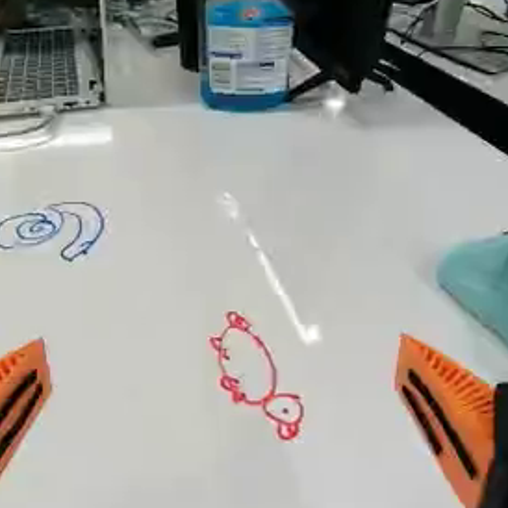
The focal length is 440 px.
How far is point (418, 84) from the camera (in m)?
0.665
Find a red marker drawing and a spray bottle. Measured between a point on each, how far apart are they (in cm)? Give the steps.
Red marker drawing: at (245, 356), depth ≈ 27.6 cm
Spray bottle: at (245, 17), depth ≈ 46.7 cm
Gap in the image plane ≈ 31.3 cm
Depth gap = 46.7 − 27.6 = 19.1 cm
Total distance = √(gap in the image plane² + depth gap²) = √(31.3² + 19.1²) = 36.7 cm
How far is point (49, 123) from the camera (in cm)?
50.3
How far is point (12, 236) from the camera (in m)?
0.356
